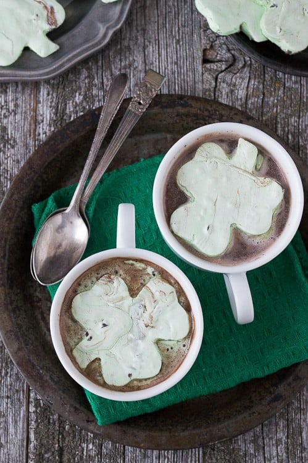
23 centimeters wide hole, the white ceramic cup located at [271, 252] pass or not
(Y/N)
Y.
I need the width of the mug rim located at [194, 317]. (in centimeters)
9.4 centimeters.
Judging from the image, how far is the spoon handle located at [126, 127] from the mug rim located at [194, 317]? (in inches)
5.5 inches.
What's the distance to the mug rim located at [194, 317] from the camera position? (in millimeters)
465 millimeters.
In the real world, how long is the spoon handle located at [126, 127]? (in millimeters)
106 millimeters.
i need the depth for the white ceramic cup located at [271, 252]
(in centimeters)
46.6 centimeters.
